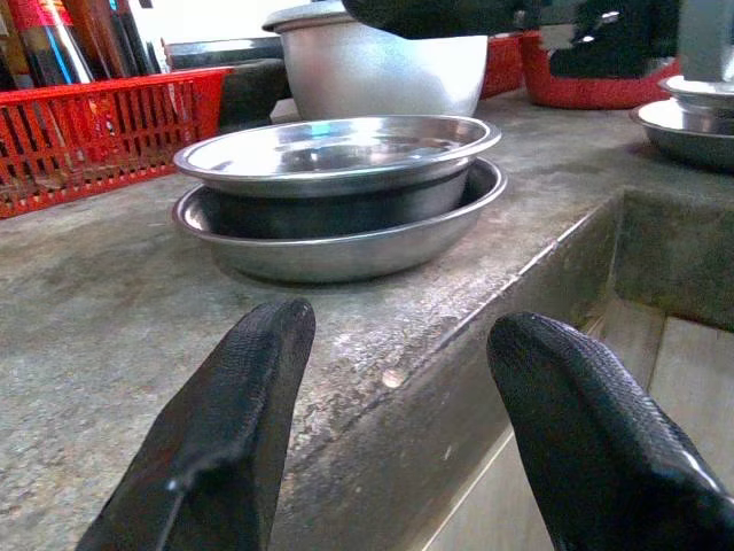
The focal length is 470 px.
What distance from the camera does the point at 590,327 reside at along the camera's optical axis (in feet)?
1.068

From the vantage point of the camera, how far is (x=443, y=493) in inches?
7.93

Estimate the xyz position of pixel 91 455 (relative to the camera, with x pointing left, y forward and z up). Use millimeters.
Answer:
(77, 129, -49)

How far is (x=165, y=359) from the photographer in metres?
0.167

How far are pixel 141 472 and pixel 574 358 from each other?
6.4 centimetres

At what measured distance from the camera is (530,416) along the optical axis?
0.084 metres

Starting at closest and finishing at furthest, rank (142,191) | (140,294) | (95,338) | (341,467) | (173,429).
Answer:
1. (173,429)
2. (341,467)
3. (95,338)
4. (140,294)
5. (142,191)

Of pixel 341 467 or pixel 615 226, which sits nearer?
pixel 341 467

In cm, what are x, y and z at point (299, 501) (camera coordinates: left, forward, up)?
(1.9, 12.7, -6.1)

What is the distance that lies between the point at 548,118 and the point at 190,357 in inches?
19.69

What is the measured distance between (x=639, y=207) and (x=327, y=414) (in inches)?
9.82

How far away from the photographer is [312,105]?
0.452m

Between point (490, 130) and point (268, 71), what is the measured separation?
16.22 inches

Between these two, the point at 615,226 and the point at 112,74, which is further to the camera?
the point at 112,74

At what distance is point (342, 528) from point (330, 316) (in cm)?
7.4

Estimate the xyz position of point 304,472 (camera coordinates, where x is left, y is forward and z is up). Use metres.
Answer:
(0.018, 0.126, -0.053)

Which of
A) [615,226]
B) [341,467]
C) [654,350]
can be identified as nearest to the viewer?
[341,467]

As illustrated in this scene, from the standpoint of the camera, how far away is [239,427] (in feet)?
0.196

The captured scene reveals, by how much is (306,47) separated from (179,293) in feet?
0.968

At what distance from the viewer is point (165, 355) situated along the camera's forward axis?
0.170 metres

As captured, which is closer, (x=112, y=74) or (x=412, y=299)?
(x=412, y=299)

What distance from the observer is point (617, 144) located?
40.2 centimetres

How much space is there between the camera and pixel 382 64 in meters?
0.404
